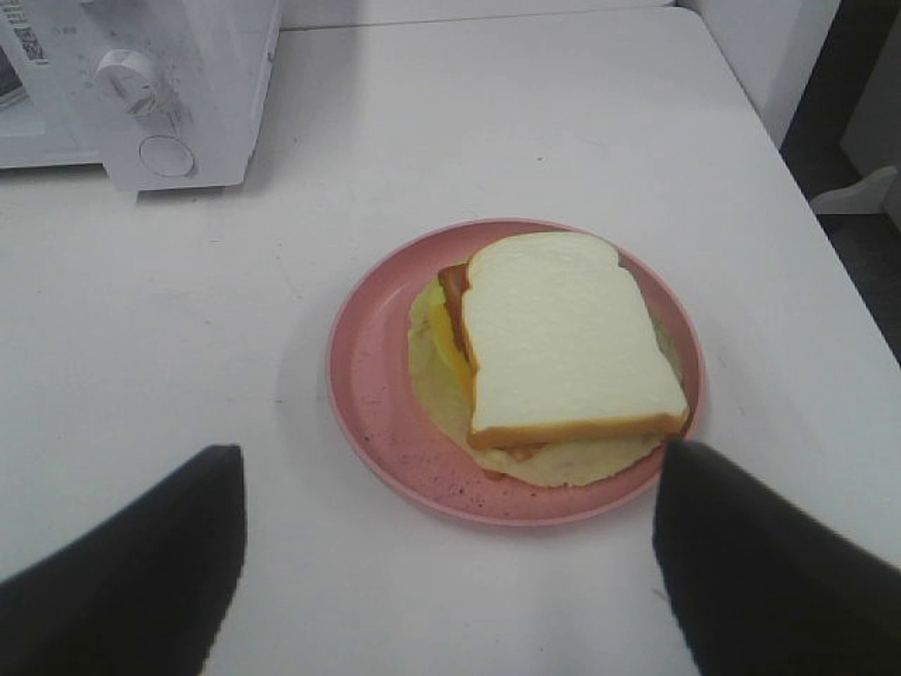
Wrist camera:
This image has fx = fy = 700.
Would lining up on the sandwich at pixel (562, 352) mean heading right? Yes
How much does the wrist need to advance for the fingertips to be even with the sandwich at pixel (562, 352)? 23 centimeters
